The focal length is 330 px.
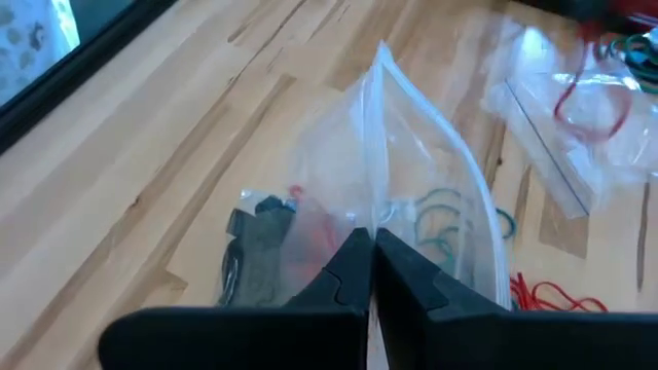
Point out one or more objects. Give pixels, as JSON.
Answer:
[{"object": "clear plastic bag", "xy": [382, 175]}]

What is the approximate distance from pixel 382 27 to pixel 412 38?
0.137ft

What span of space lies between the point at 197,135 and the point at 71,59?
16.4 cm

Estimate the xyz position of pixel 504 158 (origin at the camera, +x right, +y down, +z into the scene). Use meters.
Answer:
(0.180, -0.030, 0.346)

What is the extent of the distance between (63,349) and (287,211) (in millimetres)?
192

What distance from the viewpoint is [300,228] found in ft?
0.851

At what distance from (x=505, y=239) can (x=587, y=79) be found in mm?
262

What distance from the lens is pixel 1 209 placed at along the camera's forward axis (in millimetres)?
287

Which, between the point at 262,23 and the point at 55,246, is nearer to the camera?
the point at 55,246

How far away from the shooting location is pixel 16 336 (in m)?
0.244

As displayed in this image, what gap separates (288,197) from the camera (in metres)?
0.308

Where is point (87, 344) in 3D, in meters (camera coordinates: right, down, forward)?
(-0.181, 0.117, 0.244)

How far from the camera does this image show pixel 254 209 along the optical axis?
262mm

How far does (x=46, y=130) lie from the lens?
12.86 inches

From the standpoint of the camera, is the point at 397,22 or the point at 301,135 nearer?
the point at 301,135

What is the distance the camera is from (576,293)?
0.931ft

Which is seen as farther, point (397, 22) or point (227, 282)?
point (397, 22)

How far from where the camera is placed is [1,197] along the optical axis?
11.49 inches
